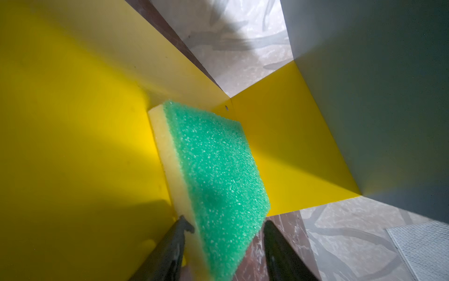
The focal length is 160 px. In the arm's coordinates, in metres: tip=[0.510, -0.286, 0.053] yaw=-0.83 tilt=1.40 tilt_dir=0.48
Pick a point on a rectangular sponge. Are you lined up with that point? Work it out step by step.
Rectangular sponge: at (215, 184)
Going straight down, the gripper lands at: (212, 233)
Offset right in the image ≈ -0.001 m
Offset up in the image ≈ 0.030 m
Image right, in the arm's axes = (cos(yaw), sin(yaw)) = (cos(-0.83), sin(-0.83)) = (0.675, -0.738)
Image up, in the arm's axes = (-sin(yaw), cos(yaw)) = (0.738, 0.675)
Move = offset right × image right + offset up × image up = -0.001 × (0.675, -0.738) + 0.030 × (0.738, 0.675) = (0.021, 0.021) m
New position = tip + move = (0.510, -0.286) + (0.021, 0.021) = (0.531, -0.265) m
Distance to move = √(0.021² + 0.021²) = 0.030 m
Lined up (within 0.02 m)? 0.030 ≥ 0.02, so no
